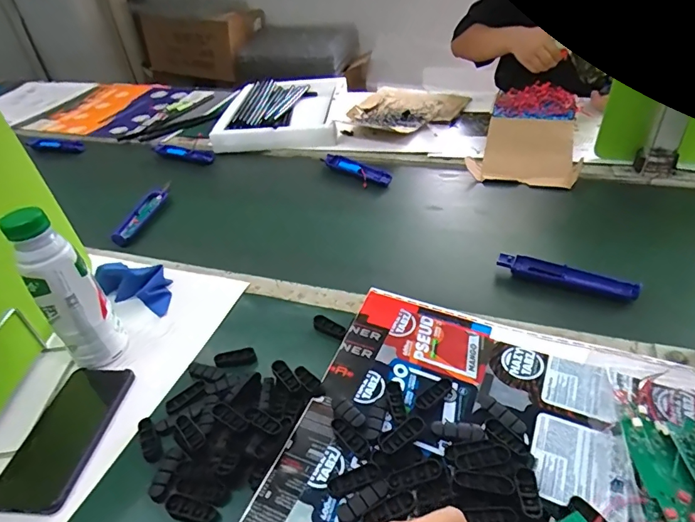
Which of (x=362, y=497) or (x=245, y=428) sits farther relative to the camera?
(x=245, y=428)

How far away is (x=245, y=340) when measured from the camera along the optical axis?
55.7 centimetres

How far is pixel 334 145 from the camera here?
1.003 m

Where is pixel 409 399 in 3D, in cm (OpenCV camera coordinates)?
(6.5, 14.6, 46.2)

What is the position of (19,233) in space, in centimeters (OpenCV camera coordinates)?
(-33.0, -2.8, 44.2)

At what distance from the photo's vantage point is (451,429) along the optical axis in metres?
0.423

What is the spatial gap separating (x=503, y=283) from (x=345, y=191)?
38.3 centimetres

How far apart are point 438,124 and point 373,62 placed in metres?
1.730

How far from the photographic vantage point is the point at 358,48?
8.524 feet

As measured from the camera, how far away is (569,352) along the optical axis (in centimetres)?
48.7

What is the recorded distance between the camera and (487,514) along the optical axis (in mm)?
353

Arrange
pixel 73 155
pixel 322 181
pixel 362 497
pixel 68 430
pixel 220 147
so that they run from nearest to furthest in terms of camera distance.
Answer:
pixel 362 497
pixel 68 430
pixel 322 181
pixel 220 147
pixel 73 155

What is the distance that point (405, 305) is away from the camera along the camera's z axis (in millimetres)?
561

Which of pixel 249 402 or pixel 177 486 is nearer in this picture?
pixel 177 486

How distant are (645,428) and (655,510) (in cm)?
7.1

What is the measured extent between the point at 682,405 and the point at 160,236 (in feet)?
2.587

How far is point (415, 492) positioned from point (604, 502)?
0.158 m

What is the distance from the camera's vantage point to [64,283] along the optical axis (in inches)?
18.89

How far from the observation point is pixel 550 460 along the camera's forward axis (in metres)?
0.402

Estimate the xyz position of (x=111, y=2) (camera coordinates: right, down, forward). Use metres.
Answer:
(-1.219, -1.335, 2.272)

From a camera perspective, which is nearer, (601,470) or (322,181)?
(601,470)

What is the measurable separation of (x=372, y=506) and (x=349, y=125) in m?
0.876

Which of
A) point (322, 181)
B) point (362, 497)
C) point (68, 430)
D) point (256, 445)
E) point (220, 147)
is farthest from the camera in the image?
point (220, 147)
